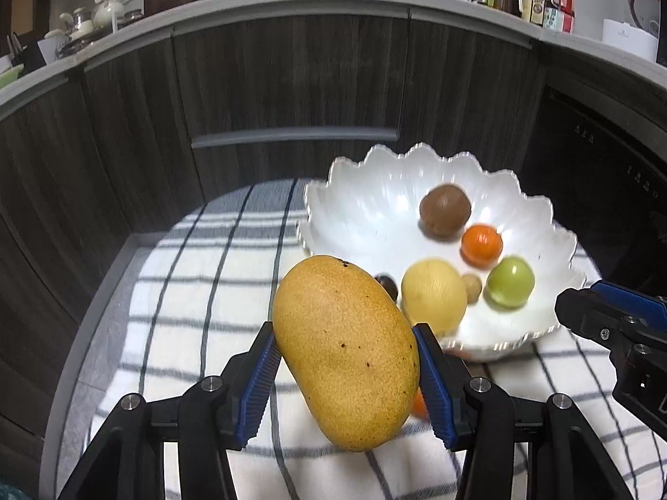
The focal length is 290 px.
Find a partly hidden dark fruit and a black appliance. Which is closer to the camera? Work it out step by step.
Partly hidden dark fruit: at (444, 209), depth: about 30.1 cm
Black appliance: at (579, 164), depth: about 50.5 cm
Compare the depths: 30.1 < 50.5
Closer to the camera: partly hidden dark fruit
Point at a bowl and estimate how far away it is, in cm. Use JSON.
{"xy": [363, 217], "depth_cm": 33.3}
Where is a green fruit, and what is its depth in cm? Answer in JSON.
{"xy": [510, 282], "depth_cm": 23.1}
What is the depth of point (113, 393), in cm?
17.7
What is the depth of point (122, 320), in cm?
75.8
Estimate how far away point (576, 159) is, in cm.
51.2
